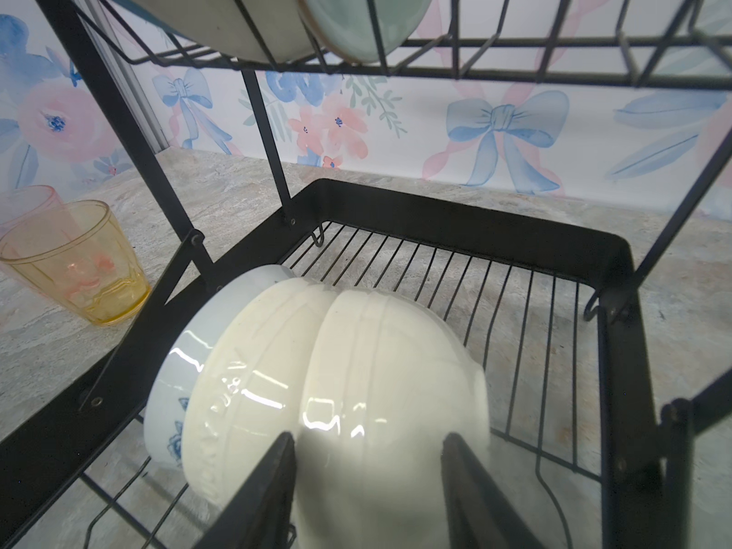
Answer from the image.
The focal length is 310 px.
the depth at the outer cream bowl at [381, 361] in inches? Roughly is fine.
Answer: about 4 inches
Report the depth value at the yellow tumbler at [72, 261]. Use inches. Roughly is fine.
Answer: about 10 inches
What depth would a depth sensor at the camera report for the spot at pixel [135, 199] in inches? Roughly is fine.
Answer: about 19 inches
